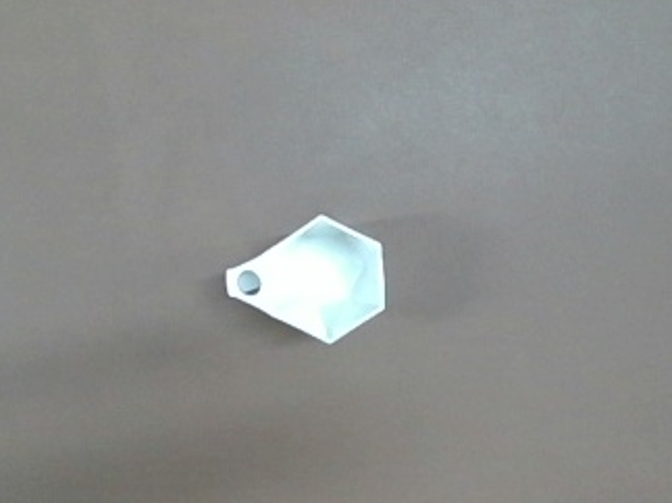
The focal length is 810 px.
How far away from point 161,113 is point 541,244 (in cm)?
31.4

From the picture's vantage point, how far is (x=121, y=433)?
65.3 centimetres

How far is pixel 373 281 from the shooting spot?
1.977ft

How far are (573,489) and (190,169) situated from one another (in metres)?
0.41

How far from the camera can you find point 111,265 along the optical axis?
0.64m

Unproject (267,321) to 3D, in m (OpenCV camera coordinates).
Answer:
(-0.055, 0.056, 0.645)

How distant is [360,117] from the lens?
2.068 ft

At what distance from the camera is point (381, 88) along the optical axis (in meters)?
0.63

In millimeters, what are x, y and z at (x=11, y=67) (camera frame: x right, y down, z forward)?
(-250, -141, 627)

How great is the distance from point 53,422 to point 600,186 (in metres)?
0.48

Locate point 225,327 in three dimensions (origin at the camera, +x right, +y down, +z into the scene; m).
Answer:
(-0.089, 0.062, 0.645)

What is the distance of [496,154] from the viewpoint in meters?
0.63

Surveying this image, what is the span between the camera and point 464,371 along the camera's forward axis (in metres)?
0.65

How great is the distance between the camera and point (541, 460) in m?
0.65

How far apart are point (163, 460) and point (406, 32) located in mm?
393

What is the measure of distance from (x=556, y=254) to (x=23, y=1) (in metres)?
0.46

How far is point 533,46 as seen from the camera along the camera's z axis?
624mm

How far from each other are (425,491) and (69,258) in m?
0.35
